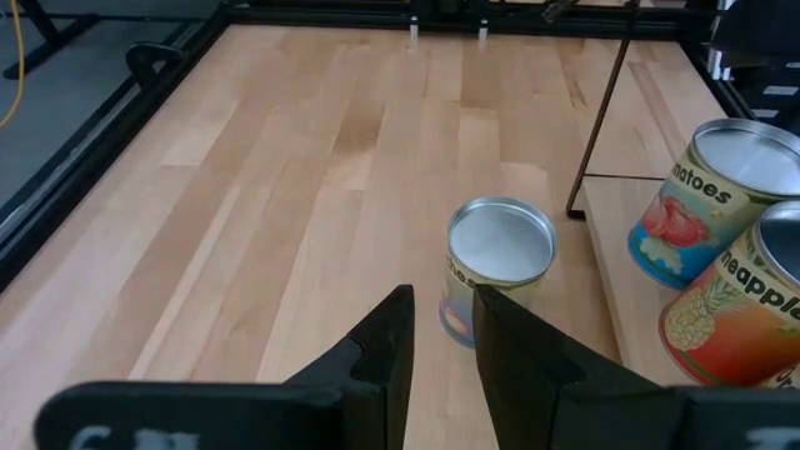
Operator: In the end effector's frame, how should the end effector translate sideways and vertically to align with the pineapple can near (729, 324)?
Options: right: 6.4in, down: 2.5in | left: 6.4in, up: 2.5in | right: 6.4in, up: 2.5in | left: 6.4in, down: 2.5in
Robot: right: 6.4in, down: 2.5in
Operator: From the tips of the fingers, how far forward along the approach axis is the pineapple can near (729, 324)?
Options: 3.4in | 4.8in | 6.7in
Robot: 3.4in
